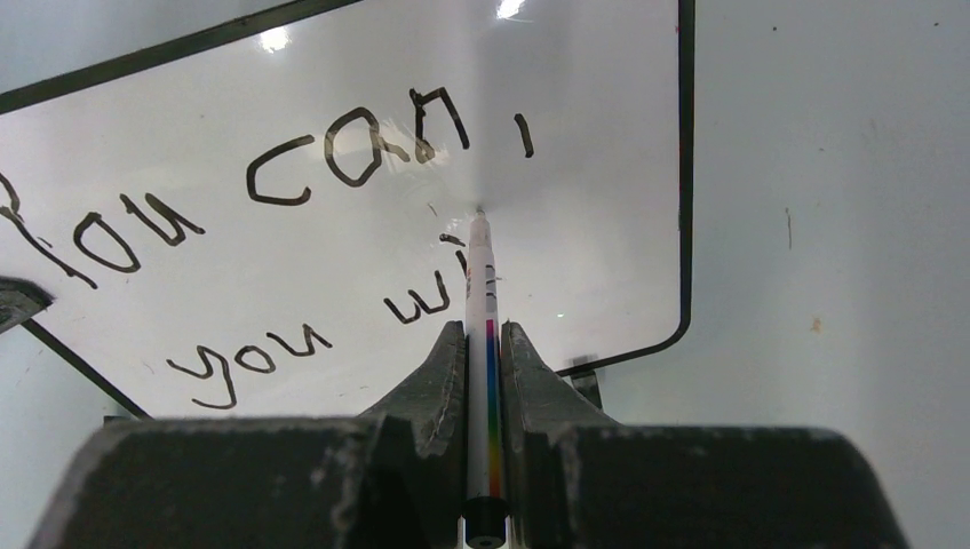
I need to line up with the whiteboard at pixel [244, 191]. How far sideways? 9.4 centimetres to the left, approximately.
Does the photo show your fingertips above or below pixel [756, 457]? In the photo, the fingertips are above pixel [756, 457].
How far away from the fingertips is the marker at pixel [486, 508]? Something like 6.7 centimetres.
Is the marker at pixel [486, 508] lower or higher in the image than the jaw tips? The marker at pixel [486, 508] is lower in the image.
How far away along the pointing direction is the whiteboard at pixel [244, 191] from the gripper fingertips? It's 6.3 centimetres.
